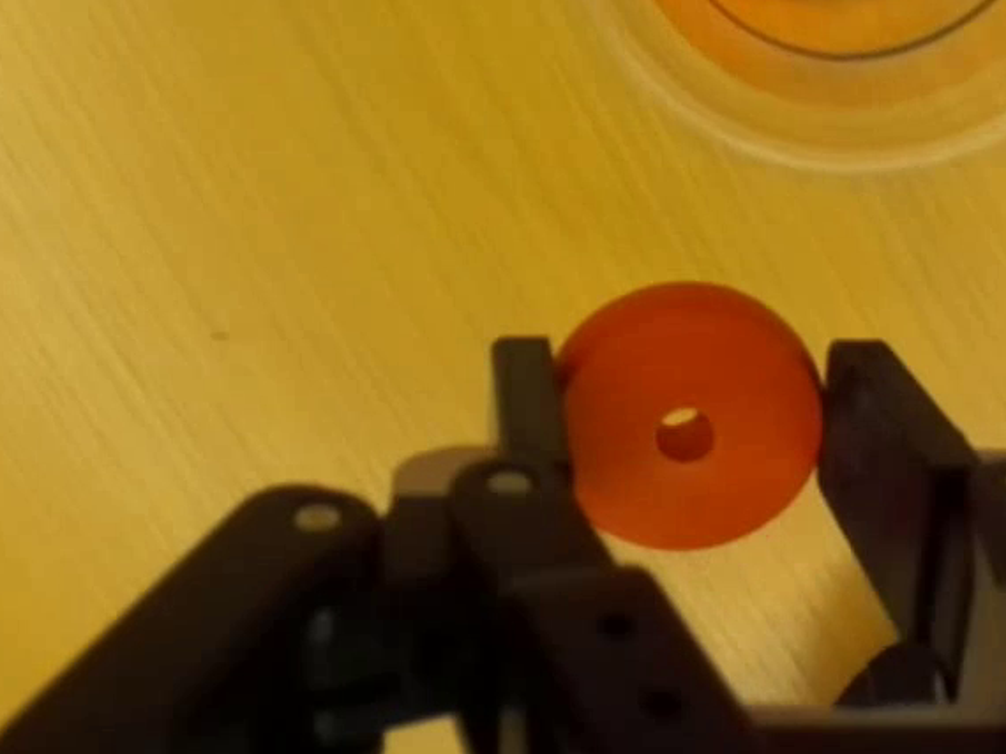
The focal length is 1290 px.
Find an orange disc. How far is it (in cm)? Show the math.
Position in the image: (687, 373)
Endpoints: (675, 285), (712, 543)
Size in the image = √((712 - 675)² + (543 - 285)²) = 261 px
Real size ≈ 3.6 cm
Depth = focal length · real size / size in the image = 1290 · 3.6 / 261 = 17.8 cm
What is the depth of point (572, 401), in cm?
16.6
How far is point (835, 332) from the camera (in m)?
0.334
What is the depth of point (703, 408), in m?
0.166
